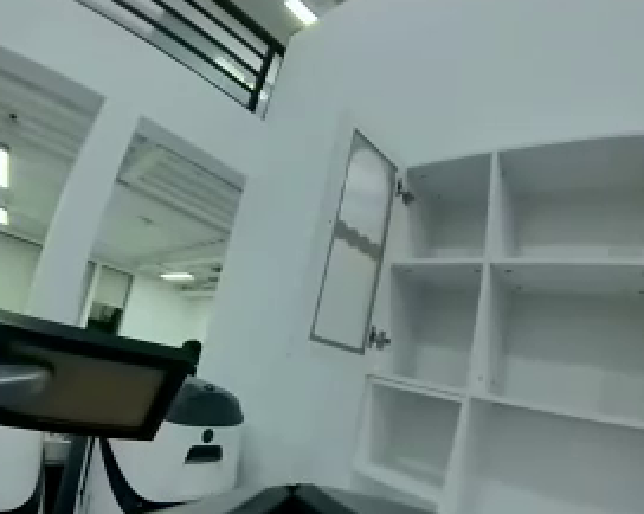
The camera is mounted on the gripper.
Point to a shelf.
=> x=590, y=287
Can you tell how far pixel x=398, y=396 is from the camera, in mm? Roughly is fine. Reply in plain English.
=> Somewhere near 1020mm.
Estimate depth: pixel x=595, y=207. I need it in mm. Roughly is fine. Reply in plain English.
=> Looks like 908mm.
